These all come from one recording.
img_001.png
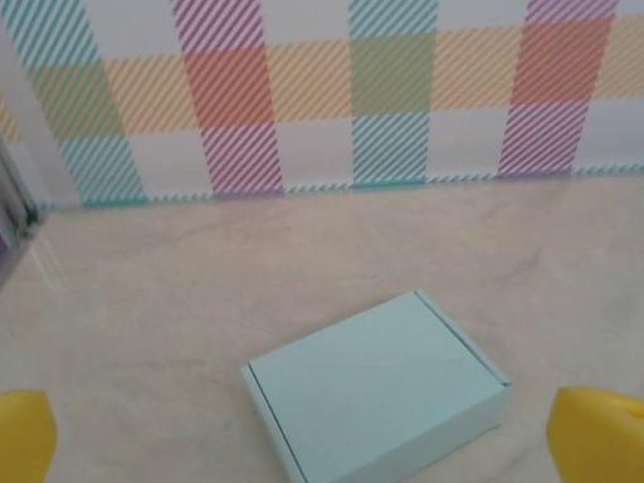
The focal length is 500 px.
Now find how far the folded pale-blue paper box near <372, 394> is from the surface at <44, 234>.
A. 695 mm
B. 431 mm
B
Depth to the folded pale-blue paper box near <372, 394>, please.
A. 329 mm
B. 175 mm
A
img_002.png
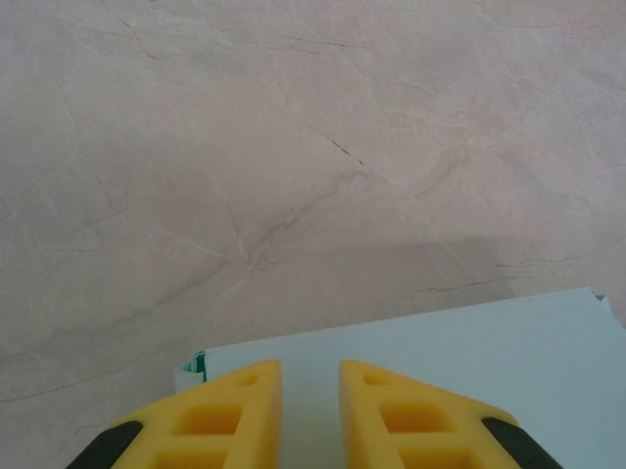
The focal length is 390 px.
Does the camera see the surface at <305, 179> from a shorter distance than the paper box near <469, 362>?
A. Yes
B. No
B
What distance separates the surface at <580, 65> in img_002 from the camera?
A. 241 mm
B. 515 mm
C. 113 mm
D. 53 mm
A
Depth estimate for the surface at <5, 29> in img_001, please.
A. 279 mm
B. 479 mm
B
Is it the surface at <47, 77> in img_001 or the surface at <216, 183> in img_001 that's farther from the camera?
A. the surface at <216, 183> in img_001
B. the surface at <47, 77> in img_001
A
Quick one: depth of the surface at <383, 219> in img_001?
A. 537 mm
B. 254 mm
A
